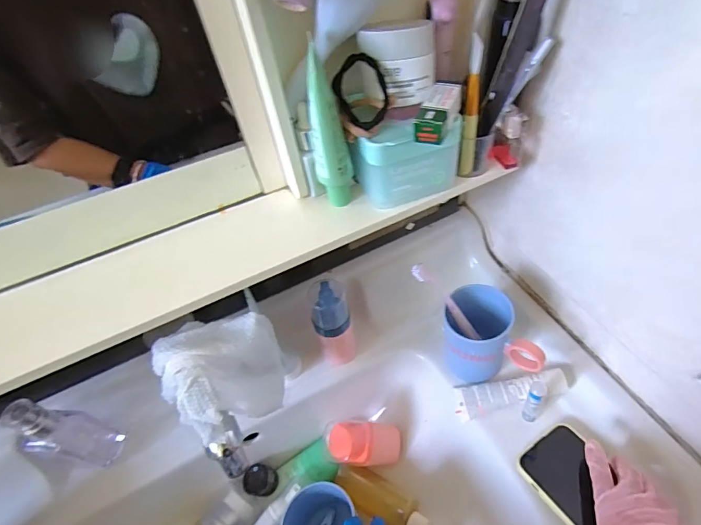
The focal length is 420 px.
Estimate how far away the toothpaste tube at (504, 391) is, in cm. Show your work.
Endpoints: (455, 405), (567, 383)
True size ≈ 14.0 cm
Size in the image = sqrt((567 - 455)^2 + (405 - 383)^2) = 114 px
Depth = focal length * true size / size in the image = 420 * 14.0 / 114 = 51.6 cm
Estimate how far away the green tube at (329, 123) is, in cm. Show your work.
Endpoints: (309, 35), (343, 207)
True size ≈ 15.1 cm
Size in the image = sqrt((343 - 309)^2 + (207 - 35)^2) = 175 px
Depth = focal length * true size / size in the image = 420 * 15.1 / 175 = 36.2 cm
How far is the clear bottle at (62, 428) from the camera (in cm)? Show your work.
Endpoints: (0, 418), (123, 447)
True size ≈ 13.5 cm
Size in the image = sqrt((123 - 0)^2 + (447 - 418)^2) = 126 px
Depth = focal length * true size / size in the image = 420 * 13.5 / 126 = 45.0 cm
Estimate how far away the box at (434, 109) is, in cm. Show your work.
Endpoints: (455, 83), (420, 142)
True size ≈ 5.9 cm
Size in the image = sqrt((455 - 420)^2 + (142 - 83)^2) = 69 px
Depth = focal length * true size / size in the image = 420 * 5.9 / 69 = 35.9 cm
